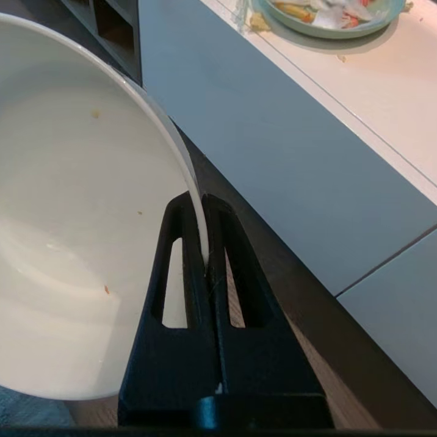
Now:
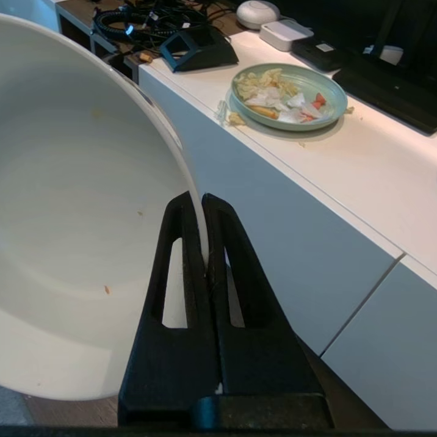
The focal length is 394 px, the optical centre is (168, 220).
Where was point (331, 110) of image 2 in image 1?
[384, 10]
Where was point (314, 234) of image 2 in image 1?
[347, 174]
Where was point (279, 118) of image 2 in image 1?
[314, 21]
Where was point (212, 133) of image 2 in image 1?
[228, 41]
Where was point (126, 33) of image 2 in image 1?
out of view
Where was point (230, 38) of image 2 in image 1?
out of view
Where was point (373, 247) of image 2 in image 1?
[422, 198]
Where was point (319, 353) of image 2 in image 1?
[335, 294]
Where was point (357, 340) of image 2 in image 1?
[382, 289]
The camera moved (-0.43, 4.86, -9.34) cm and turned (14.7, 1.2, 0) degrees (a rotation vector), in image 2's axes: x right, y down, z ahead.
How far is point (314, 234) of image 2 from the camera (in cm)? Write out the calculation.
In image 1: (347, 174)
Lens distortion: small
With the camera's turn undone = (347, 174) rotated by (-14.7, -1.2, 0) degrees = (338, 276)
Parallax in y = 276 - 234 = 42 px
Pixels from centre = 276 - 220 = 56 px
Depth = (focal length * move down - pixels from centre * move ahead) / parallax = (394 * 4.86 - 56 * (-9.34)) / 42 = (1914.84 - (-523.04)) / 42 = 2437.88 / 42 = 58.0 cm
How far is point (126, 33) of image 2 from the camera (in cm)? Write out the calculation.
In image 1: out of view, so can't triangulate
Estimated depth: about 81.8 cm
